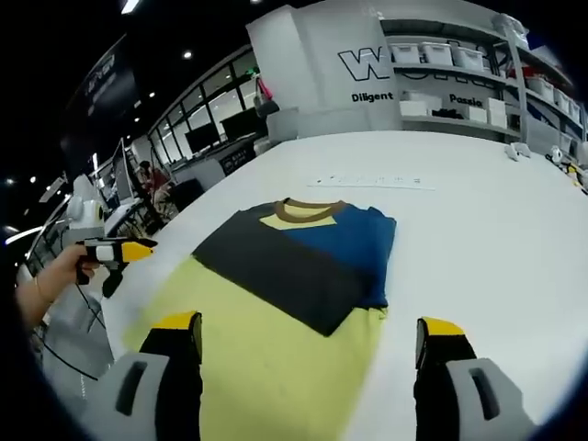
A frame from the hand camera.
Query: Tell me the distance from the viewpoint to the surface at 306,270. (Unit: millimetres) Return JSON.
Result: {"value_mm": 245}
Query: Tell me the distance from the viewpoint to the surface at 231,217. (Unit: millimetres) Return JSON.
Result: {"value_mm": 418}
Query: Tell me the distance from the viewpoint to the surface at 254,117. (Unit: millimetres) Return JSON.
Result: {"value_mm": 2805}
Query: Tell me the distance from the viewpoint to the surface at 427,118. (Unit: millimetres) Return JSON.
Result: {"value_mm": 1329}
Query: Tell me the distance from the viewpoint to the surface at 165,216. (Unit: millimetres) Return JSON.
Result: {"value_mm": 2853}
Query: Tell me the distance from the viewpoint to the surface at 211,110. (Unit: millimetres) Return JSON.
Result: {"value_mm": 3296}
